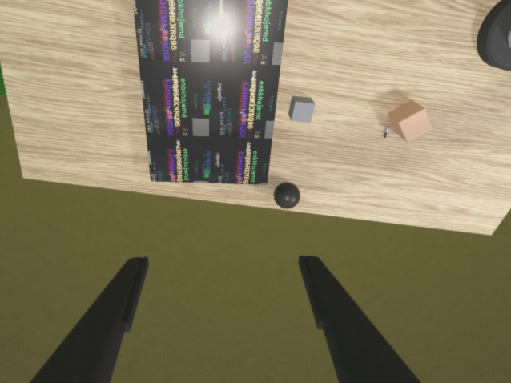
Which way is the box at (209, 82), left or right of the gripper jaws?
A: right B: left

B

The distance from the gripper fingertips to the cube at (301, 109) is what?
A: 15.8 centimetres B: 30.0 centimetres

B

Sideways and up-down adjustment to point the claw at point (121, 18)?
A: left by 12.0 centimetres, down by 9.5 centimetres B: right by 12.0 centimetres, up by 9.5 centimetres C: right by 12.0 centimetres, down by 9.5 centimetres D: left by 12.0 centimetres, up by 9.5 centimetres

D

Before grasping the ball, should you move the gripper right?
A: No B: Yes

B

I need to line up with the cube at (410, 121). How far sideways?
A: left by 23.9 centimetres B: right by 23.9 centimetres

B

